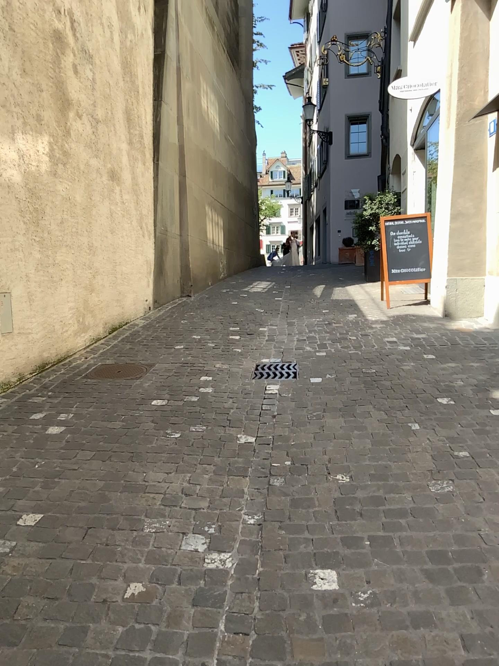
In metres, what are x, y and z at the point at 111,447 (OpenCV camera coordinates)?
(-0.78, 0.65, 3.12)

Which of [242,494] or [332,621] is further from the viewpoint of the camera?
[242,494]

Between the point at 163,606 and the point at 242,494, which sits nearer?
the point at 163,606

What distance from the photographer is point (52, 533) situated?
2.30 meters

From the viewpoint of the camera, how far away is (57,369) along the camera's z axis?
4.69 m

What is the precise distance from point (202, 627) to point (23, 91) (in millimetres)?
4189

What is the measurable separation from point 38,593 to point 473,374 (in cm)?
335

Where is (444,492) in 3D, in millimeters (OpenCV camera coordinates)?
(886, 734, 2535)

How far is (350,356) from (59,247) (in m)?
2.73

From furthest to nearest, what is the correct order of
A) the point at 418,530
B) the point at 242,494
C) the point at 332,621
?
the point at 242,494, the point at 418,530, the point at 332,621

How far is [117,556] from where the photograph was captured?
2143 mm

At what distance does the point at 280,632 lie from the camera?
1.77 metres

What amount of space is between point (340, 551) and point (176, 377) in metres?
2.55

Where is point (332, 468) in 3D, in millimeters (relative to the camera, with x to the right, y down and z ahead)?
(421, 703, 2844)

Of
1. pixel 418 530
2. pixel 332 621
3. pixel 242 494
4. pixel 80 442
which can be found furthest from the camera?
pixel 80 442

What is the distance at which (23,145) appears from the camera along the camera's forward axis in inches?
169

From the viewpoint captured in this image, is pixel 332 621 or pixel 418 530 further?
pixel 418 530

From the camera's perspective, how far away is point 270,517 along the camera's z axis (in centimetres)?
242

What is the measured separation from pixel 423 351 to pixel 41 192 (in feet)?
11.6

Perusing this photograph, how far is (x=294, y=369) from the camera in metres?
4.62

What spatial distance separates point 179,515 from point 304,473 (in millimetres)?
699

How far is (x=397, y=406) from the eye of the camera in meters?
3.66

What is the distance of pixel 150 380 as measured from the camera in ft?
14.5
